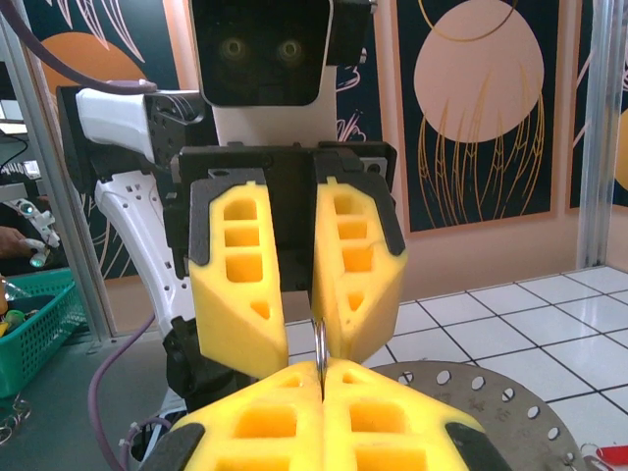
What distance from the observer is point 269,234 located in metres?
0.12

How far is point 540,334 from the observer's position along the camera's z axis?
0.57m

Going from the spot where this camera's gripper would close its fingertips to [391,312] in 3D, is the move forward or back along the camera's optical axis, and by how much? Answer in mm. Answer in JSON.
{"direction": "forward", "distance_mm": 27}

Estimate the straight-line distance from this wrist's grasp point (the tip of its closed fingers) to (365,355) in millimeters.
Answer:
21

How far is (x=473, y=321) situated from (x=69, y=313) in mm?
741

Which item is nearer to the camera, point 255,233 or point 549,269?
point 255,233

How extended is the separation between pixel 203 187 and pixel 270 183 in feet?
0.10

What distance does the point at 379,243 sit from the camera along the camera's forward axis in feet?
0.41

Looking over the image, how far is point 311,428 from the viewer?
0.06 metres

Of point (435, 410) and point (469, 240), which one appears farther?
point (469, 240)

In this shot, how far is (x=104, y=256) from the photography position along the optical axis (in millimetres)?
715

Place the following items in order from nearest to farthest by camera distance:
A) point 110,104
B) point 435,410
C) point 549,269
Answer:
point 435,410 → point 110,104 → point 549,269

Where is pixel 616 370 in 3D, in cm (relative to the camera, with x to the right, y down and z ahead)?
(37.9, 16.3, 47.9)

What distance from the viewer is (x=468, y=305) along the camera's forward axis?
0.69 m

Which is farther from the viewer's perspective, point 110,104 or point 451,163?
point 451,163

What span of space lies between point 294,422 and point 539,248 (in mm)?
898

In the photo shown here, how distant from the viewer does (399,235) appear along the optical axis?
0.417ft

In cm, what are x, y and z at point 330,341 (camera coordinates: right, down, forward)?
(0.5, 2.8, 10.7)

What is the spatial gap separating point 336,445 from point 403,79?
0.74 metres

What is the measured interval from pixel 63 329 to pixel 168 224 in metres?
0.71

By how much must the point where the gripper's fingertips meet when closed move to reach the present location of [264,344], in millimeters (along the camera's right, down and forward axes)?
(-15, -8, 5)

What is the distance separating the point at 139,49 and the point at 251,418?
2.357ft

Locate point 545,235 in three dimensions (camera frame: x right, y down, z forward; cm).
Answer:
(49.2, -0.8, 81.9)

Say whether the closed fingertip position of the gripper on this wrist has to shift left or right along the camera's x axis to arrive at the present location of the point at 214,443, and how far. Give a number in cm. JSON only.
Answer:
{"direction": "left", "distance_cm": 1.7}

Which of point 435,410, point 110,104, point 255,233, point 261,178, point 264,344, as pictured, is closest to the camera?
point 435,410

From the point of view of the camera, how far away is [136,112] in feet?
1.03

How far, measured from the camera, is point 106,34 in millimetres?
625
